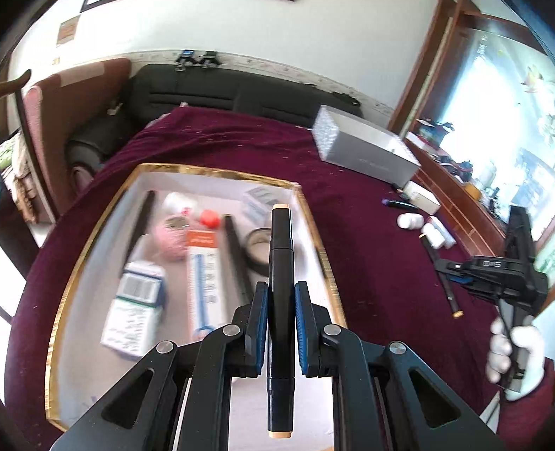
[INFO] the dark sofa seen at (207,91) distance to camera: 1175 millimeters.
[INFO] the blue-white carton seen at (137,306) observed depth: 125 millimeters.
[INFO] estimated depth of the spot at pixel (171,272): 191 millimeters.
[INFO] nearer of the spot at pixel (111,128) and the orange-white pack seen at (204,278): The orange-white pack seen at (204,278).
